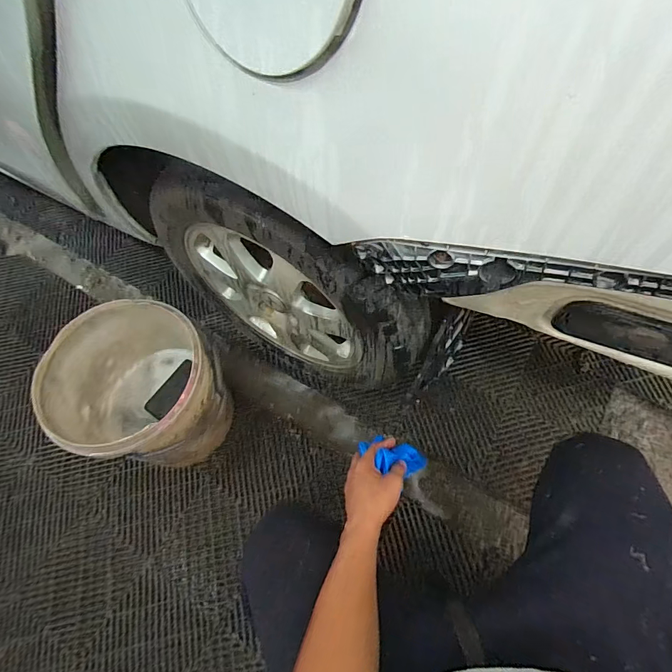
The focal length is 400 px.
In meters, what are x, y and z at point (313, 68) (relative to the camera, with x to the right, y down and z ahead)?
(-0.018, -0.210, 0.311)

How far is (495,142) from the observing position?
29.4 cm

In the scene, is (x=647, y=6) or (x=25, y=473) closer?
(x=647, y=6)

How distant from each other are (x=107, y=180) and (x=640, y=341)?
828mm

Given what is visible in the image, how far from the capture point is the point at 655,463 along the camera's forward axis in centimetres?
89.1

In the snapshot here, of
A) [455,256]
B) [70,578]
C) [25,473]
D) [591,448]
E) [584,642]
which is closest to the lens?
[455,256]

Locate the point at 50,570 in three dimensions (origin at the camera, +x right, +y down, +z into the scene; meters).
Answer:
(-0.604, 0.498, 0.842)

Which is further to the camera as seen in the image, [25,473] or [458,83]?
[25,473]

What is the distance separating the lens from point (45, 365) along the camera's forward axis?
0.709 meters

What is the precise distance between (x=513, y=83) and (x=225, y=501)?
900 millimetres

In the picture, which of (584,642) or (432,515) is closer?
(584,642)

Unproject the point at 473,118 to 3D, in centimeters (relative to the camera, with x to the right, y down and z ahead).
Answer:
(10.0, -15.8, 28.9)

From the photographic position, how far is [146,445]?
26.10 inches

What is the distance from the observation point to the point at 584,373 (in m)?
0.962

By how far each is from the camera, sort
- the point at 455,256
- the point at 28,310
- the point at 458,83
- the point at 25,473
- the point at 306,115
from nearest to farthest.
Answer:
the point at 458,83 → the point at 306,115 → the point at 455,256 → the point at 25,473 → the point at 28,310

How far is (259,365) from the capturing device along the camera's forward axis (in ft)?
3.467

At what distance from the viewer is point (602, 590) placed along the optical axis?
484 millimetres

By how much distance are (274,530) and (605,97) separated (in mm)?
882

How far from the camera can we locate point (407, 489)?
0.878 m

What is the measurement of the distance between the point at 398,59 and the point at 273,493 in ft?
2.750

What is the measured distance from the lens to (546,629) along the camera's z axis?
0.485 metres

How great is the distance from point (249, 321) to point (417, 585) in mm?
669

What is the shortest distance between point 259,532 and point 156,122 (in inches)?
30.58
